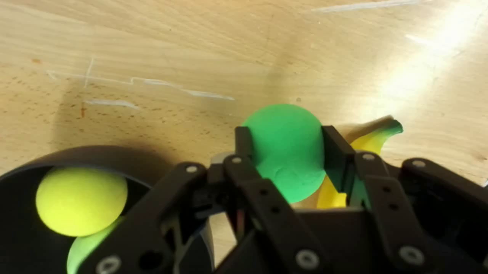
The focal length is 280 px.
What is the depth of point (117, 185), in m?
0.205
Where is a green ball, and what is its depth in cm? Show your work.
Position in the image: (284, 168)
Edges: (275, 104), (305, 198)
Span in the image = sqrt((305 - 275)^2 + (198 - 104)^2) = 99 px
Actual span ≈ 5.9 cm
Depth = focal length * actual span / span in the image = 280 * 5.9 / 99 = 16.7 cm
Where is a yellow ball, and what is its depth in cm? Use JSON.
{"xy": [81, 201], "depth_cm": 19.1}
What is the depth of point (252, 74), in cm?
20.4
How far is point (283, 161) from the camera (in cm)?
15.2
